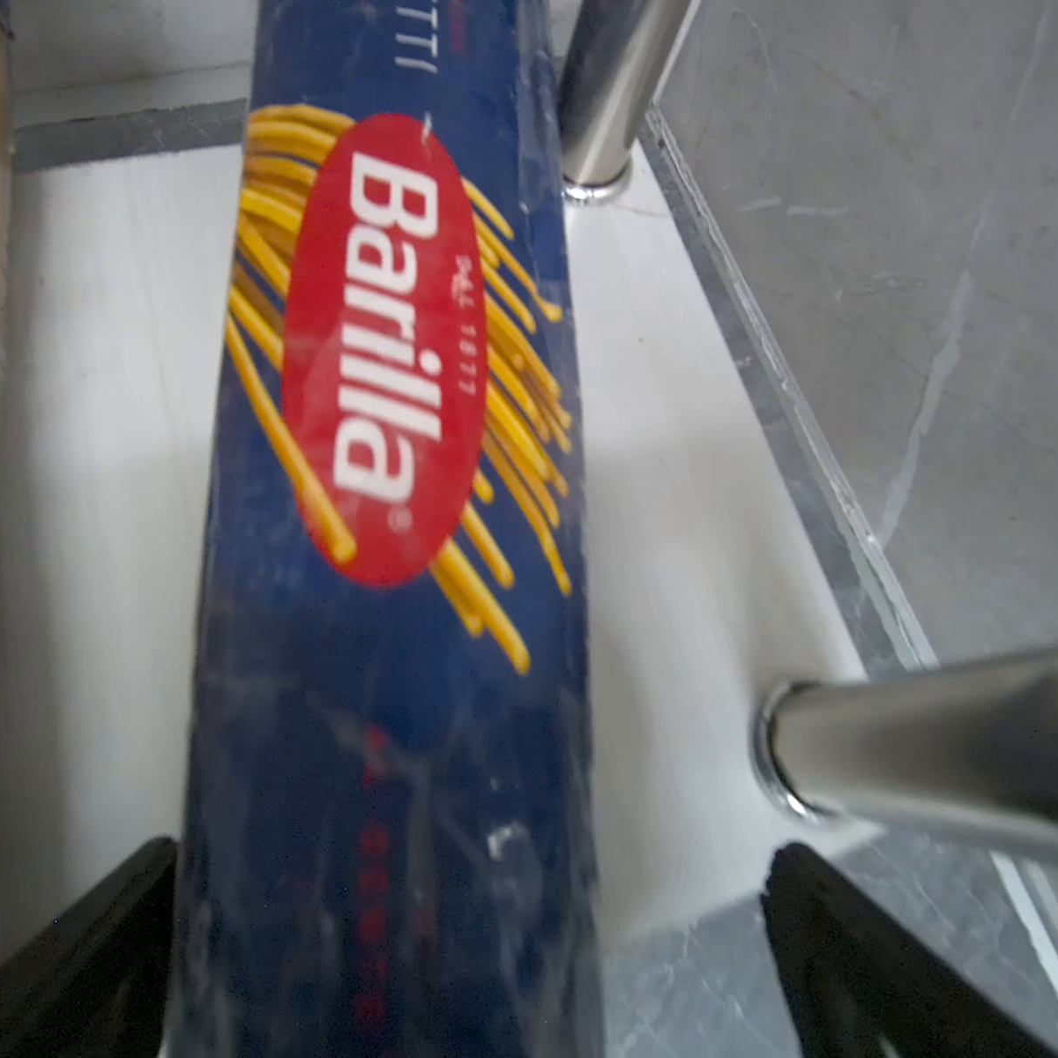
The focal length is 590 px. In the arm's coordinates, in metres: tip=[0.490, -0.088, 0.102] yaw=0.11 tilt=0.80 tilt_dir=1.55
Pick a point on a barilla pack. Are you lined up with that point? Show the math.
Barilla pack: at (386, 923)
Going straight down, the gripper lands at: (477, 867)
Error right in the image ~ -0.014 m
Error up in the image ~ -0.001 m
Image right, in the arm's axes = (cos(yaw), sin(yaw)) = (cos(0.11), sin(0.11)) = (0.994, 0.110)
Image up, in the arm's axes = (-sin(yaw), cos(yaw)) = (-0.110, 0.994)
Move = error right * image right + error up * image up = -0.014 * (0.994, 0.110) + (-0.001) * (-0.110, 0.994) = (-0.014, -0.003) m
New position = tip + move = (0.490, -0.088) + (-0.014, -0.003) = (0.476, -0.091) m
Length of the move = sqrt((-0.014)**2 + (-0.003)**2) = 0.014 m
Lined up (within 0.02 m)? 0.014 < 0.02, so yes
